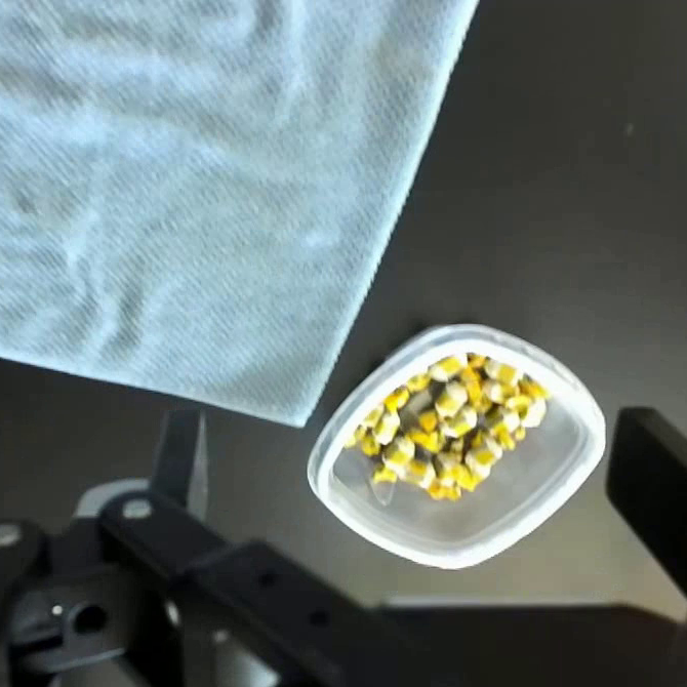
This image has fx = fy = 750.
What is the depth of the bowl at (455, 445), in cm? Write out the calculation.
True span ≈ 17.3 cm
Opposite edges: (367, 539), (550, 356)
Span in pixels = √((550 - 367)² + (539 - 356)²) = 259 px
Distance = focal length · true span / span in pixels = 750 · 17.3 / 259 = 50.1 cm
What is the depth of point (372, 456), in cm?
54.2
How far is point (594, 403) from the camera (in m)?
0.50
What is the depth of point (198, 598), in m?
0.09
